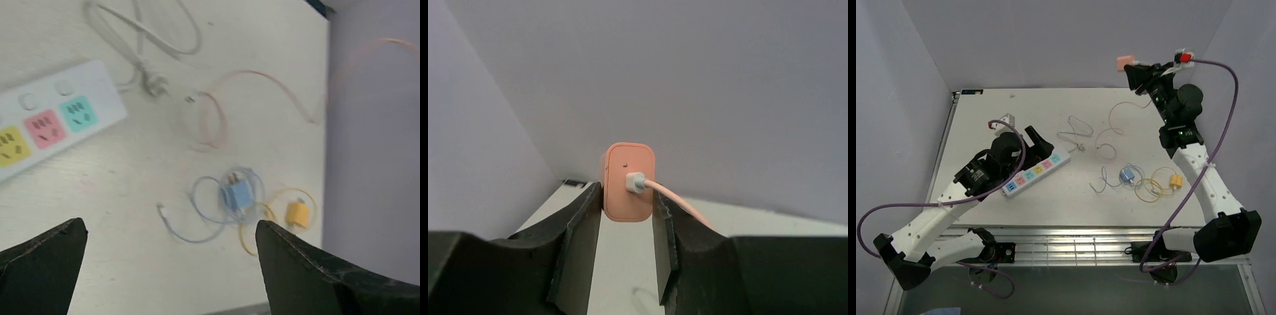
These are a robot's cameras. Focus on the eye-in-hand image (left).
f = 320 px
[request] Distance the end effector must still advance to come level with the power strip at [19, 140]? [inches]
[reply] 6.2 in
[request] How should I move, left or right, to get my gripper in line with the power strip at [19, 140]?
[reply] left
